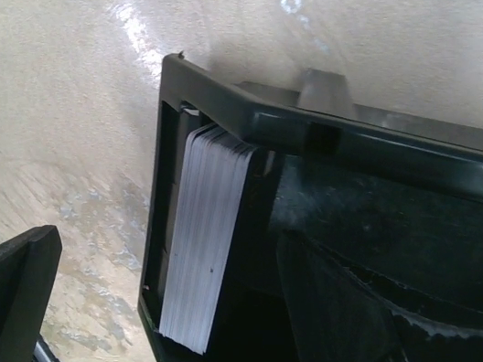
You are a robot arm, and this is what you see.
### For this frame, decide whether the end effector is aligned with the black open-topped box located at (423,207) to within 2 inches. Yes or no?
no

### please estimate depth for the black open-topped box
6.3 inches

